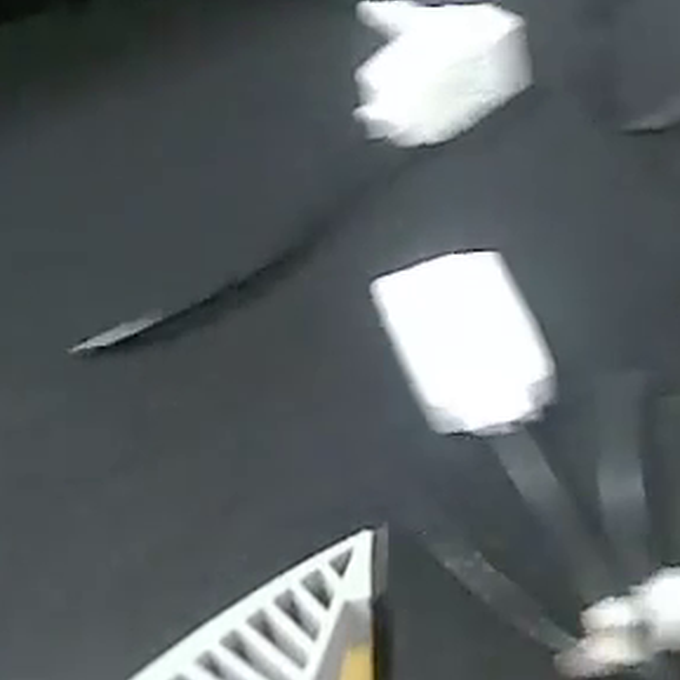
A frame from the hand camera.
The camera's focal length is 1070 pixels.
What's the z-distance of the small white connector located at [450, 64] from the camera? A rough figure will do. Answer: 0.35 m.
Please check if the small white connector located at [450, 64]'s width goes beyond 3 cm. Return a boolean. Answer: True
